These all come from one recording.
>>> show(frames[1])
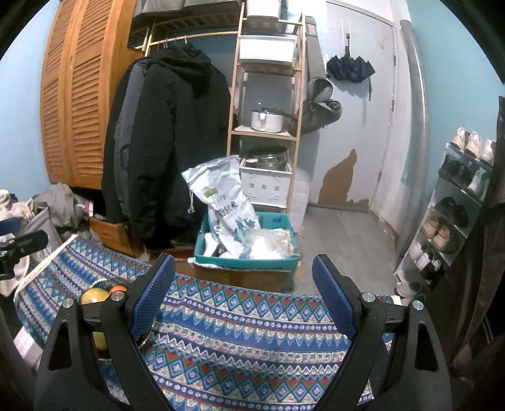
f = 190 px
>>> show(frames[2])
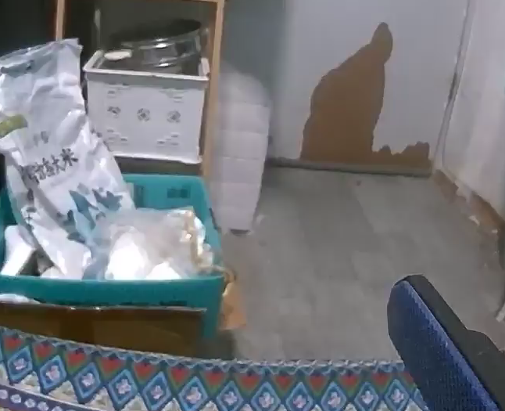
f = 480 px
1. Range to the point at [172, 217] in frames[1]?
About 30.0 inches.
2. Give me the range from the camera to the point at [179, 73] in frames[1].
About 23.3 inches.
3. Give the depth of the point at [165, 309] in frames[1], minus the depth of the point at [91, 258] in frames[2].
-10.9 inches.
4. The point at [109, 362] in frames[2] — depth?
About 18.4 inches.
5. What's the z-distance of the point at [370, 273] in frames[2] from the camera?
About 52.2 inches.
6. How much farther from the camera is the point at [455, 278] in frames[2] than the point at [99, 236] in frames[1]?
16.0 inches.
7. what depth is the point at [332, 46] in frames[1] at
About 41.5 inches.
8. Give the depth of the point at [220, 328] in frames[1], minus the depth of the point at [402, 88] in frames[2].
-53.8 inches.
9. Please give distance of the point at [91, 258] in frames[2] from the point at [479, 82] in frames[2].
About 60.9 inches.
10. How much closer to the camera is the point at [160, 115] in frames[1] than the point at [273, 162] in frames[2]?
49.0 inches.
